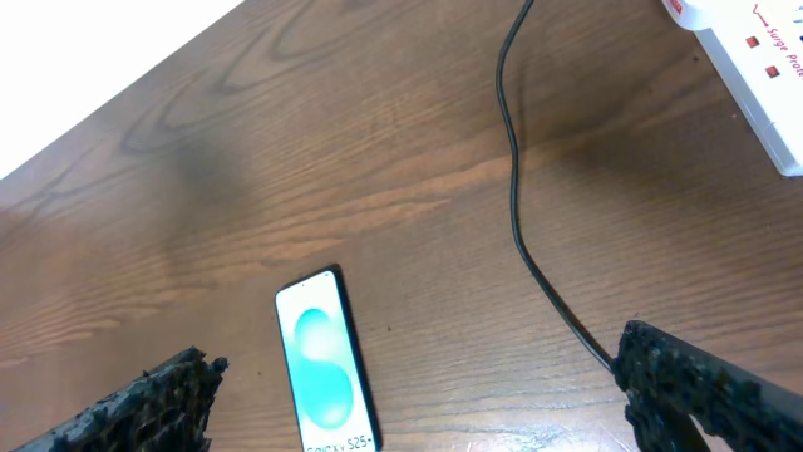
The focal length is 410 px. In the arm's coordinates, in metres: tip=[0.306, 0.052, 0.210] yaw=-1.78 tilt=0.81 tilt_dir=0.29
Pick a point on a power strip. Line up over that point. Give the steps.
Power strip: pixel (748, 32)
Spot straight below the gripper: (537, 348)
Error right in the image ≈ 0.140 m
Error up in the image ≈ 0.185 m
Image right, in the arm's axes = (cos(yaw), sin(yaw)) = (cos(-1.78), sin(-1.78)) = (-0.208, -0.978)
Image up, in the arm's axes = (-sin(yaw), cos(yaw)) = (0.978, -0.208)
Move = error right × image right + error up × image up = 0.140 × (-0.208, -0.978) + 0.185 × (0.978, -0.208) = (0.152, -0.175) m
Goal = tip + move = (0.306, 0.052) + (0.152, -0.175) = (0.458, -0.123) m
Distance to move = √(0.152² + (-0.175)²) = 0.232 m
Lined up to begin with (within 0.02 m)? 0.232 ≥ 0.02, so no
